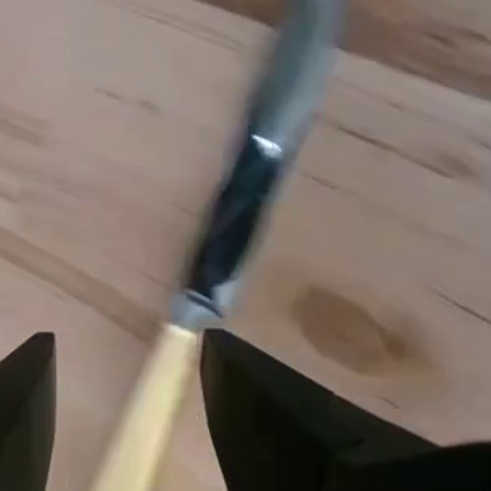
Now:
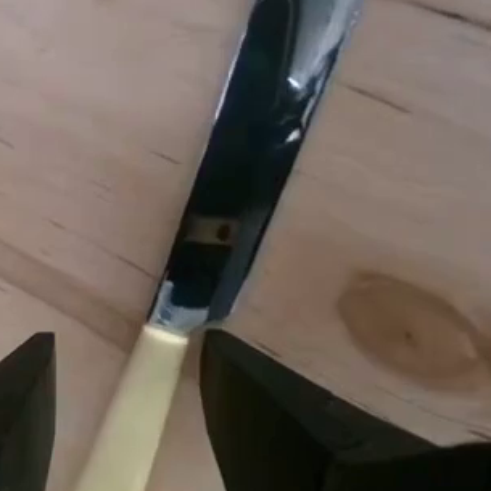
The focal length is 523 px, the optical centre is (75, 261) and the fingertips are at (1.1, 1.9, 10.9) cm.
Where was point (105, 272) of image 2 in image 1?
[136, 286]
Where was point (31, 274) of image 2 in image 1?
[84, 286]
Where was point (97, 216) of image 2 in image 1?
[135, 247]
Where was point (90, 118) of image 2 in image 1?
[137, 182]
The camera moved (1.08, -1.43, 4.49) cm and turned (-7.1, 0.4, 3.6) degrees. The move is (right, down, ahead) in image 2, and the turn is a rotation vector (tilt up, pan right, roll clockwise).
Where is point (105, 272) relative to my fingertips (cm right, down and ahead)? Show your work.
Same point in image 1: (136, 286)
Lens distortion: small
With the camera's turn undone = (136, 286) rotated by (7.1, -0.4, -3.6) degrees = (132, 217)
Disparity in y = 217 - 272 = -55 px
Pixels from centre = 217 - 261 = -44 px
Depth = (focal length * move down - pixels from centre * move ahead) / disparity = (523 * (-1.43) - (-44) * 4.49) / (-55) = (-747.89 - (-197.56)) / (-55) = -550.33 / (-55) = 10.0 cm
Right of the camera = (x - centre x) * depth / focal length = (105 - 75) * 10.0 / 523 = 0.6 cm
Down from the camera = (y - centre y) * depth / focal length = (272 - 261) * 10.0 / 523 = 0.2 cm
Offset = (right, down, depth) - fingertips = (0.6, 0.2, 10.0) - (1.1, 1.9, 10.9) = (-0.5, -1.7, -0.9) cm
Would closing now pinch that exact spot? no
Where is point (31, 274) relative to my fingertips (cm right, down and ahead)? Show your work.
Same point in image 1: (84, 286)
Lens distortion: small
With the camera's turn undone = (84, 286) rotated by (7.1, -0.4, -3.6) degrees = (80, 221)
Disparity in y = 221 - 274 = -53 px
Pixels from centre = 221 - 261 = -40 px
Depth = (focal length * move down - pixels from centre * move ahead) / disparity = (523 * (-1.43) - (-40) * 4.49) / (-53) = (-747.89 - (-179.6)) / (-53) = -568.29 / (-53) = 10.7 cm
Right of the camera = (x - centre x) * depth / focal length = (31 - 75) * 10.7 / 523 = -0.9 cm
Down from the camera = (y - centre y) * depth / focal length = (274 - 261) * 10.7 / 523 = 0.3 cm
Offset = (right, down, depth) - fingertips = (-0.9, 0.3, 10.7) - (1.1, 1.9, 10.9) = (-2.0, -1.6, -0.2) cm
Would closing now pinch that exact spot? maybe
